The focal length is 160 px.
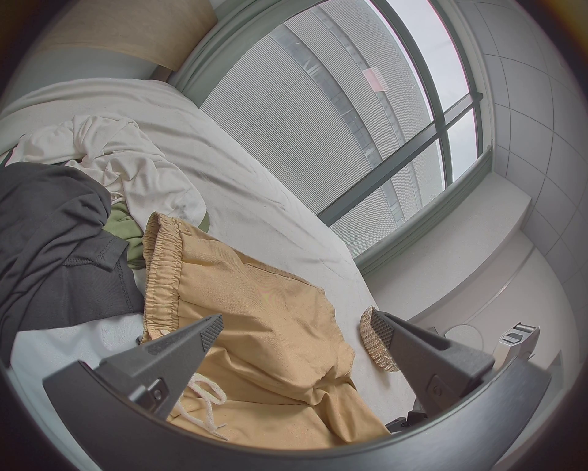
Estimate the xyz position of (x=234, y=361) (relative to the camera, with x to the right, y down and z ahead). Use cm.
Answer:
(-6.1, 12.9, 13.0)

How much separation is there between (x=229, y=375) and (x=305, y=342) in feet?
0.489

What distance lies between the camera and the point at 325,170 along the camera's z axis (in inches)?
48.73

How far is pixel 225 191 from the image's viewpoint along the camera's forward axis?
0.398m

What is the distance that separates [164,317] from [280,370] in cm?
12.6

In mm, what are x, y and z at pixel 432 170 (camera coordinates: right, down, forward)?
(1530, -717, 1321)

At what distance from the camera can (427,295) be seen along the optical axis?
1.443m

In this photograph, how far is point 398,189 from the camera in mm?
1373

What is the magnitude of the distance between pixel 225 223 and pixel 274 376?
0.957 ft

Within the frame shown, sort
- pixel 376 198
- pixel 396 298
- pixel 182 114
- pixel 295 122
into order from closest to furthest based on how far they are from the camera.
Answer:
pixel 182 114, pixel 295 122, pixel 376 198, pixel 396 298

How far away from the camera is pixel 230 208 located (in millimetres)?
375

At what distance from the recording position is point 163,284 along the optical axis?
0.112m

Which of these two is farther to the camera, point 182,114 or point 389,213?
point 389,213

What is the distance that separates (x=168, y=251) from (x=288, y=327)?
0.739ft

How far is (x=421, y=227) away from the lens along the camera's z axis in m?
1.619

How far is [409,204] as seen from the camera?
152.1 cm

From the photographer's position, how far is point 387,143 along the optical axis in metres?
1.166

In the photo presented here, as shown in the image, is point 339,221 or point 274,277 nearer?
point 274,277

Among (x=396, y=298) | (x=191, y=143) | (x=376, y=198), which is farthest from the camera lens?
(x=396, y=298)

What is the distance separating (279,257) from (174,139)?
442 millimetres

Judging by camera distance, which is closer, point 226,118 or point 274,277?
point 274,277

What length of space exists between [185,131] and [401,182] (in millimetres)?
1697

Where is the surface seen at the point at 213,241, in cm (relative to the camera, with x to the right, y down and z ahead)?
(-11.2, 0.8, 20.8)
